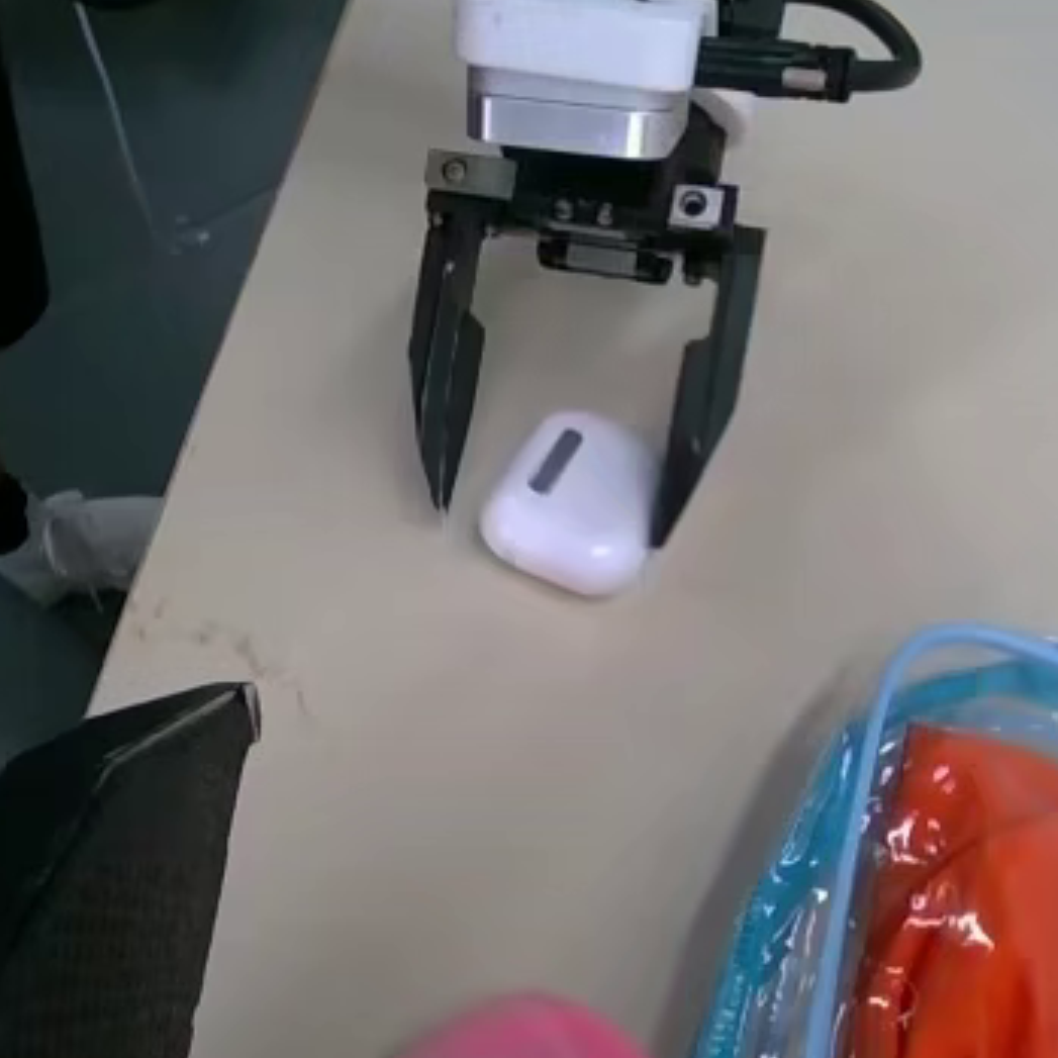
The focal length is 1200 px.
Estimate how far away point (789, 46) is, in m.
0.25
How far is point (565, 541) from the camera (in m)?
0.30
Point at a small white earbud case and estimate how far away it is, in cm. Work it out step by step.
Pixel: (565, 519)
Opposite edges: (508, 469), (646, 532)
Size in the image = sqrt((646 - 508)^2 + (532 - 469)^2) = 152 px
Real size: about 3.9 cm
Distance = focal length * real size / size in the image = 1200 * 3.9 / 152 = 30.8 cm
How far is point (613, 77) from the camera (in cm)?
21.7
